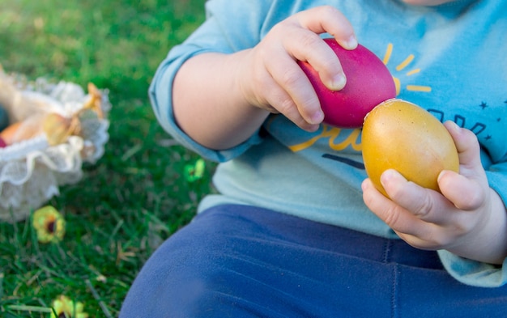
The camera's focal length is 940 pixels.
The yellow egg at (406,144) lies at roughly 415 mm from the camera.
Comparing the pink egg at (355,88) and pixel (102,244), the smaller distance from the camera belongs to the pink egg at (355,88).
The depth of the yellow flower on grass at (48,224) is 632 mm.
